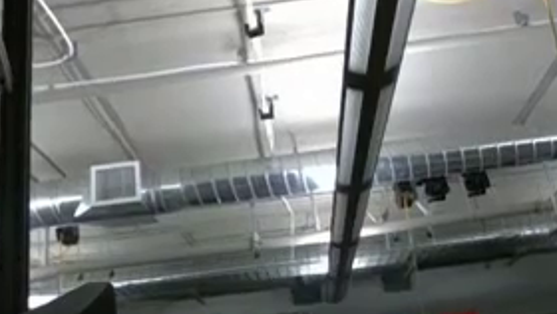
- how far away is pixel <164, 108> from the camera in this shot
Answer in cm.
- I'd estimate 347.3 cm.
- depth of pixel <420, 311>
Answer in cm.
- Roughly 519.2 cm from the viewpoint.
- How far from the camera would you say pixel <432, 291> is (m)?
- Approximately 5.269 m.
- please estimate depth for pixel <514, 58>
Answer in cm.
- The depth is 338.0 cm.
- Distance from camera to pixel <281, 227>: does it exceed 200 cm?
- Yes.
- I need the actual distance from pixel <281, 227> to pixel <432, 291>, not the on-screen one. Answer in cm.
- About 147.8 cm, straight-line.
